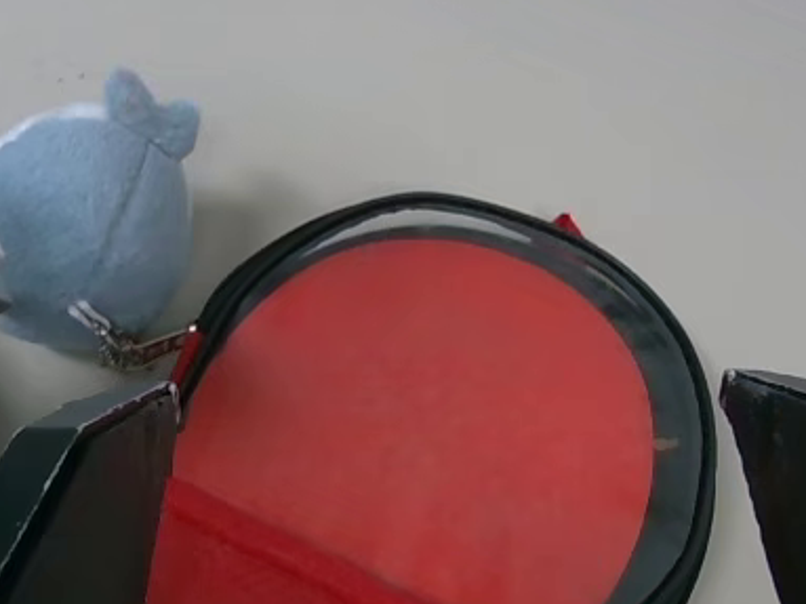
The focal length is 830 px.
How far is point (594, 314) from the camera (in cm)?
28.6
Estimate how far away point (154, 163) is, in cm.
26.5
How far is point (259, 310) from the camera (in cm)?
28.3
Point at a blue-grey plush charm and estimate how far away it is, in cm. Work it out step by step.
Position in the image: (83, 194)
Edge pixels: (64, 348), (83, 103)
Apparent size = sqrt((83 - 64)**2 + (348 - 103)**2) = 246 px
True size ~ 7.7 cm
Distance = focal length * true size / apparent size = 830 * 7.7 / 246 = 26.0 cm
